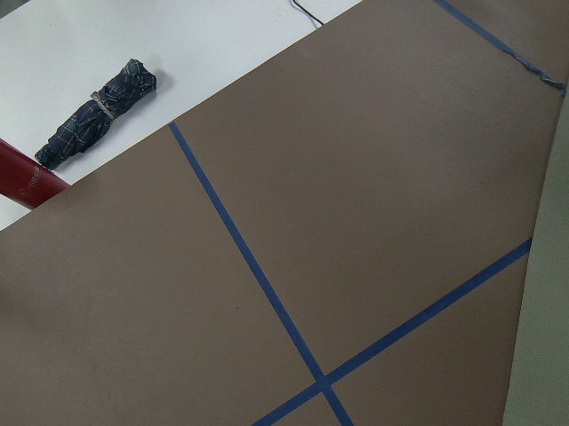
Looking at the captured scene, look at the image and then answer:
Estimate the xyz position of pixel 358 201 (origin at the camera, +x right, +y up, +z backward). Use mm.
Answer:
(84, 16, -472)

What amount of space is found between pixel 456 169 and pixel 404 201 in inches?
2.70

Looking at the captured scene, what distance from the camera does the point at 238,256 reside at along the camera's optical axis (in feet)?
1.57

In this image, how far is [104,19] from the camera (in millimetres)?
853

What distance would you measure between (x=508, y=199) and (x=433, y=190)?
0.246 feet

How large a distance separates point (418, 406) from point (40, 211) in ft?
1.74

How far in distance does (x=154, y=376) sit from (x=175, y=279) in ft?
0.35

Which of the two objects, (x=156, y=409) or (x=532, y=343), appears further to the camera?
(x=156, y=409)

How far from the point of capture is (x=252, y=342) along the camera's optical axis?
0.43m

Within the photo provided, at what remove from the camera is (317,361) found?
0.41m

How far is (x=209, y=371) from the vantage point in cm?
43.3

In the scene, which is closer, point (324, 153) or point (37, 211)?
point (324, 153)

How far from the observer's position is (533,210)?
1.392 ft

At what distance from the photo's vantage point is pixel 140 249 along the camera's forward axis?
0.51m

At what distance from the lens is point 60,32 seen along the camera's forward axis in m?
0.87

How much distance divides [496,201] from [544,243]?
61mm

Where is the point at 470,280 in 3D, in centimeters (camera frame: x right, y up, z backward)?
(18.5, -6.4, -41.1)

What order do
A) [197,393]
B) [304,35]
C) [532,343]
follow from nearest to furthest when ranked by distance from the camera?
[532,343] → [197,393] → [304,35]

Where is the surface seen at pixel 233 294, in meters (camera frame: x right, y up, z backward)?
(-0.057, -0.088, -0.461)

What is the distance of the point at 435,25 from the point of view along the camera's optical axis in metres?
0.55

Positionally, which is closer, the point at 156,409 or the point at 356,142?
the point at 156,409

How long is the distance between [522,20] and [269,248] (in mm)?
428

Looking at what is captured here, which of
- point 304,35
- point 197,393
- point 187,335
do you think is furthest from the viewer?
point 304,35
